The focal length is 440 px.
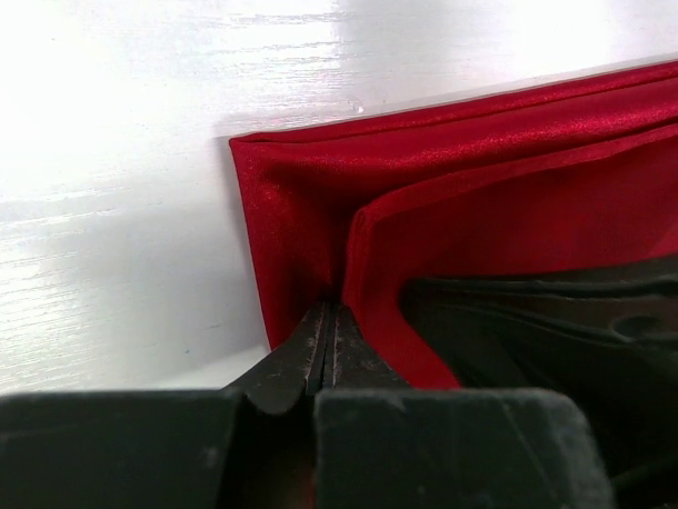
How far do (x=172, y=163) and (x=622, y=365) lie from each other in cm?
11.8

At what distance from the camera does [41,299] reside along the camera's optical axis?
0.383ft

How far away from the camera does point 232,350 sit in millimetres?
146

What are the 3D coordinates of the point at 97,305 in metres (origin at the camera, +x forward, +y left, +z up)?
(0.123, 0.068, -0.014)

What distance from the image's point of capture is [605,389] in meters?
0.098

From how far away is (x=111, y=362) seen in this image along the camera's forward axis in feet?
0.432

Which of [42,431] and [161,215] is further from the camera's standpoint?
[161,215]

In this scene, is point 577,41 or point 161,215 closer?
point 161,215

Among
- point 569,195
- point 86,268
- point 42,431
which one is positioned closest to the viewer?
point 42,431

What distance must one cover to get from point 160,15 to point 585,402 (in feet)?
0.453

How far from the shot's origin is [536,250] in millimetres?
180

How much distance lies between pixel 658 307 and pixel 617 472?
0.042 m

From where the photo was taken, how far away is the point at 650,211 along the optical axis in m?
0.193

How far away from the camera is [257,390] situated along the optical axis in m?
0.076

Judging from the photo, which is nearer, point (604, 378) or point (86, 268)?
point (604, 378)

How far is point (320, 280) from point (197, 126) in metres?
0.059

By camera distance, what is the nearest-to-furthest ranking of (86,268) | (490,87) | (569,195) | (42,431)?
(42,431) → (86,268) → (490,87) → (569,195)

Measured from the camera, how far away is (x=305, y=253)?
135mm

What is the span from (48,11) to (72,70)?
1.1 cm

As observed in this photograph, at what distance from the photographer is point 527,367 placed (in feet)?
0.387

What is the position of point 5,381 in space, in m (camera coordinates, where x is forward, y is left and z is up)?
(0.122, 0.093, -0.036)

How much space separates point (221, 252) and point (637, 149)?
0.162 metres

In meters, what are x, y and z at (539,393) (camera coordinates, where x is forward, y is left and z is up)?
(0.034, -0.016, -0.011)
